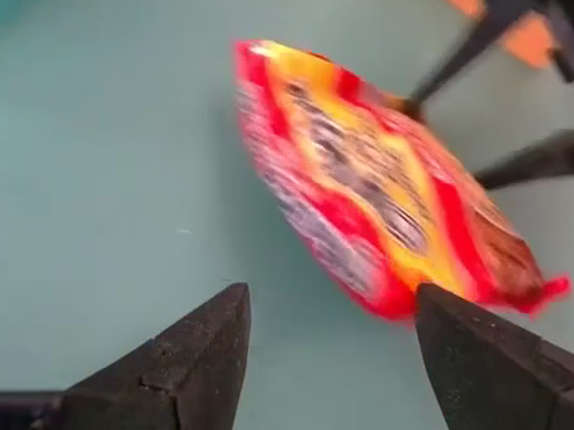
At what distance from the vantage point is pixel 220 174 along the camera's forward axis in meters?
0.182

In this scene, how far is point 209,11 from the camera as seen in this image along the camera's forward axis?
0.694 ft

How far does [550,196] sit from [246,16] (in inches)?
8.15

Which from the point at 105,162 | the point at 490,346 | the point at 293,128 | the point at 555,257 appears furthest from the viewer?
the point at 555,257

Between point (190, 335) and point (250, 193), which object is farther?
point (250, 193)

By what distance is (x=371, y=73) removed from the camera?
0.242m

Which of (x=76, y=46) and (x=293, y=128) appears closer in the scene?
(x=293, y=128)

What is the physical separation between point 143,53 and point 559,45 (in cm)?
18.2

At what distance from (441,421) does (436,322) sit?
0.375 feet

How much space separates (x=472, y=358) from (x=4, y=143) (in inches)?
6.31

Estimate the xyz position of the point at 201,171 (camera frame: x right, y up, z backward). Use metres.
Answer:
(-0.035, 0.017, -0.179)

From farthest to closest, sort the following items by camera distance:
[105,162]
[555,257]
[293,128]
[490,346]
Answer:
[555,257] → [105,162] → [293,128] → [490,346]

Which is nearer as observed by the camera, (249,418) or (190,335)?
(190,335)

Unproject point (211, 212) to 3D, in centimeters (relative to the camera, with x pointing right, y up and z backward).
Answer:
(-3.0, 0.1, -17.4)

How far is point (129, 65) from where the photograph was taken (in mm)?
184

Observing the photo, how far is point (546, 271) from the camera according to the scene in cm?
23.8

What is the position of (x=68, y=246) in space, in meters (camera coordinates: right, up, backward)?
(-0.074, -0.011, -0.150)

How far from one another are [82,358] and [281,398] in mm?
69

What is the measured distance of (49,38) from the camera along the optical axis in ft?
0.572

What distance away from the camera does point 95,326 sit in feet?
0.472

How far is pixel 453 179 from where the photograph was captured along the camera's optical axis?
0.543ft

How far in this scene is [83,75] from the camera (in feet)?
0.571
